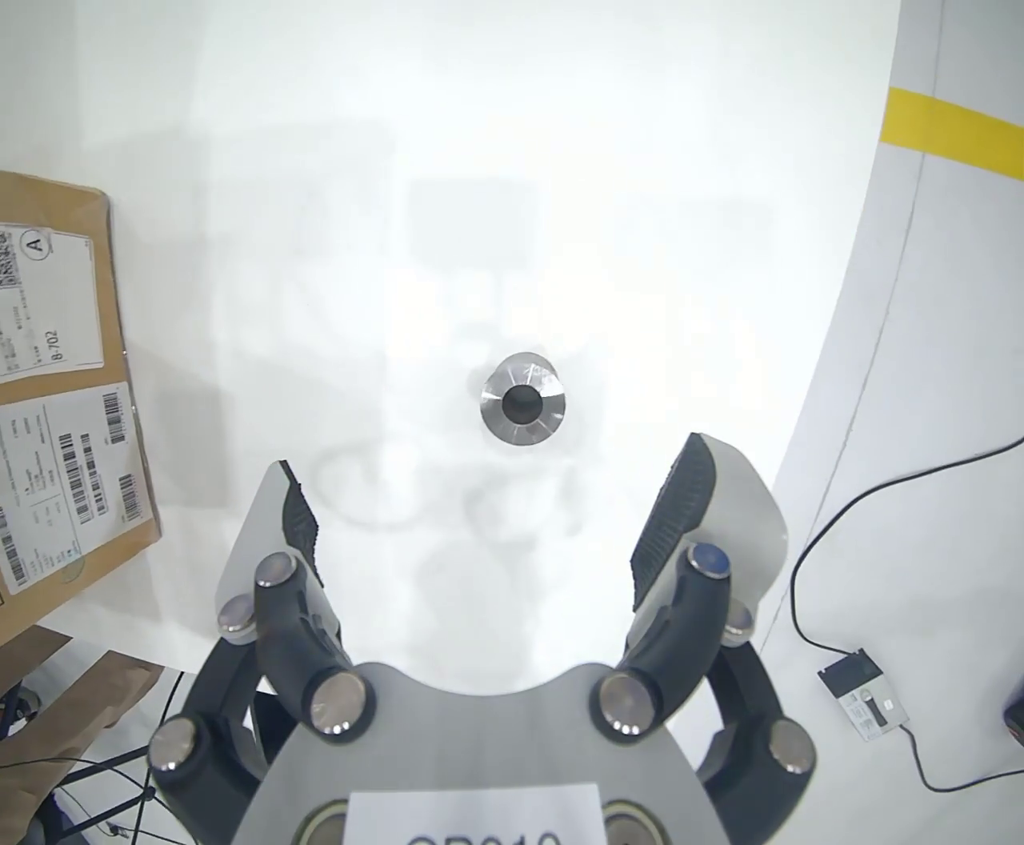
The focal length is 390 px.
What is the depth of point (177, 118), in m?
0.19
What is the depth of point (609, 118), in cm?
17.4
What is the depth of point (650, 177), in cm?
18.0
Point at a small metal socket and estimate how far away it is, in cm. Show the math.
Position in the image: (522, 400)
Edges: (496, 435), (553, 366)
Apparent size = √((553 − 496)² + (435 − 366)²) = 89 px
Actual size ≈ 4.1 cm
Depth = focal length × actual size / apparent size = 390 × 4.1 / 89 = 18.0 cm
